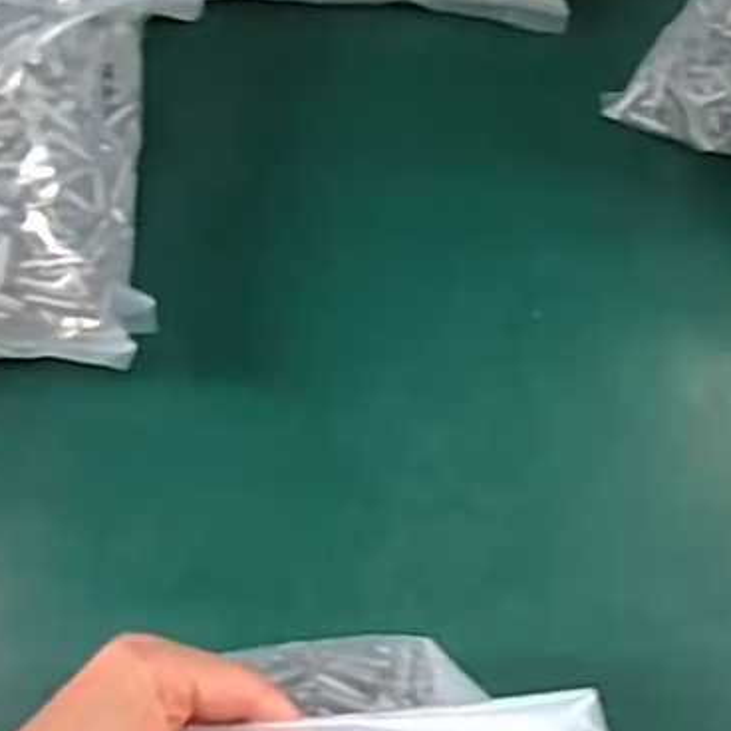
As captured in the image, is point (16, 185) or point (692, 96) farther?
point (692, 96)

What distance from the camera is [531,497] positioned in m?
0.505

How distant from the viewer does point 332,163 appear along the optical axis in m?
0.557

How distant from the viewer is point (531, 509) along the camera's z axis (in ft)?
1.654

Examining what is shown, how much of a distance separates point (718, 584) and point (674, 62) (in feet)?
0.752

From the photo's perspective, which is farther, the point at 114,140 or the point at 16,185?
the point at 114,140

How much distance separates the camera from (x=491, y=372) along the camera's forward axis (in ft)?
1.713

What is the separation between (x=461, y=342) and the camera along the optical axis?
52.8 cm

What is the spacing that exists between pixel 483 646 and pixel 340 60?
0.284m

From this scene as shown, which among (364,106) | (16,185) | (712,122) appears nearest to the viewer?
(16,185)

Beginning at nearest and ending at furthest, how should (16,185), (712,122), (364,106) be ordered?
(16,185) → (712,122) → (364,106)

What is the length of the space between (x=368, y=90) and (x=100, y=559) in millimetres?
250

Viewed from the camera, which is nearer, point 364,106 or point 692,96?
point 692,96

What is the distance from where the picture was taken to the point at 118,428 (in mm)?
517

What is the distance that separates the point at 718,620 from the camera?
0.489 m

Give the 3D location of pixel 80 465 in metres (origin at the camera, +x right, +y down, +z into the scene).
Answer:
(-0.123, 0.043, 0.517)

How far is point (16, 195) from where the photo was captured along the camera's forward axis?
455 millimetres

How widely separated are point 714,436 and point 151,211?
0.893ft

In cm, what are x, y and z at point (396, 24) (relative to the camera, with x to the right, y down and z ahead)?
(1.5, -16.8, 57.1)

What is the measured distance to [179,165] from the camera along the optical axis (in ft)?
1.801

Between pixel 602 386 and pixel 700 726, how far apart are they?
5.78 inches

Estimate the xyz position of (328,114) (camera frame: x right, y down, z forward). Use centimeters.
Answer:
(-1.7, -12.1, 56.2)

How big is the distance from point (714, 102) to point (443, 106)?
130mm
